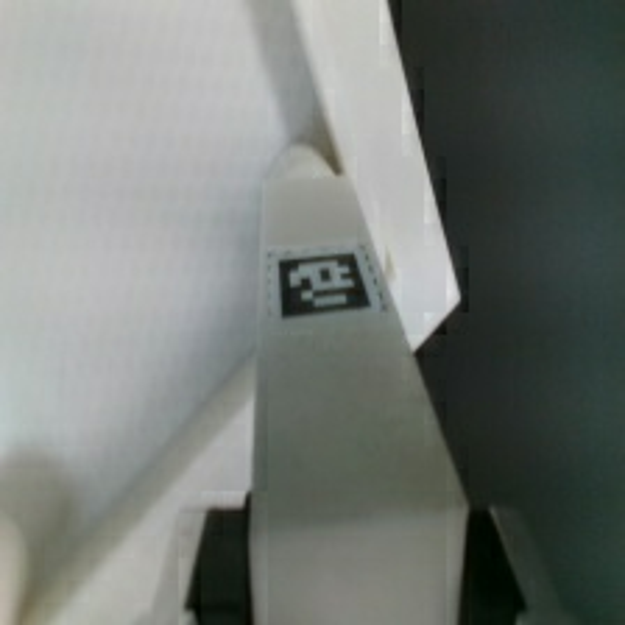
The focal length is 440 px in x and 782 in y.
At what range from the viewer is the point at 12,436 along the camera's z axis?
18.8cm

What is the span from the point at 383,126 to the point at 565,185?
0.102 m

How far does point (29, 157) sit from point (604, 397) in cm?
27.6

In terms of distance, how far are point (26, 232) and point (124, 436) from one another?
61 millimetres

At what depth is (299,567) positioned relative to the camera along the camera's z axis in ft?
0.218

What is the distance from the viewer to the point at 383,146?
0.164 metres

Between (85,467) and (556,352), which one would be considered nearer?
(85,467)

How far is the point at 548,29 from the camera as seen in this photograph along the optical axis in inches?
7.54

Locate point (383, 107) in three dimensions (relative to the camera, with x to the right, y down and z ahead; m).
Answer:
(0.024, -0.041, 0.161)

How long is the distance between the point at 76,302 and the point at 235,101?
80mm

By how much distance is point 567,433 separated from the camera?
234mm

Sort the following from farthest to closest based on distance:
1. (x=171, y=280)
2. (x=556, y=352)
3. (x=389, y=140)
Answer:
(x=556, y=352)
(x=171, y=280)
(x=389, y=140)

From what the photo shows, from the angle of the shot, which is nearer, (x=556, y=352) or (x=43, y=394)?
(x=43, y=394)

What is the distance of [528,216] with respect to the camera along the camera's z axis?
0.207m

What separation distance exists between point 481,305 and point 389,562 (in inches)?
6.34

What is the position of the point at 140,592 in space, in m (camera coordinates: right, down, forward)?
(-0.073, 0.067, 0.184)

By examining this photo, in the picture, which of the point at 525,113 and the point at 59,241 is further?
the point at 525,113

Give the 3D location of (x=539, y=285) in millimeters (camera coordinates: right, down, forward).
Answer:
(108, -6, 215)

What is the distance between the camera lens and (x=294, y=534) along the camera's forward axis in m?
0.066

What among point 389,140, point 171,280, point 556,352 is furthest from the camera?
point 556,352

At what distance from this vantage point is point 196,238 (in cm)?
18.4

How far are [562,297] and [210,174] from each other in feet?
0.560

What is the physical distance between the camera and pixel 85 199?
0.175 metres
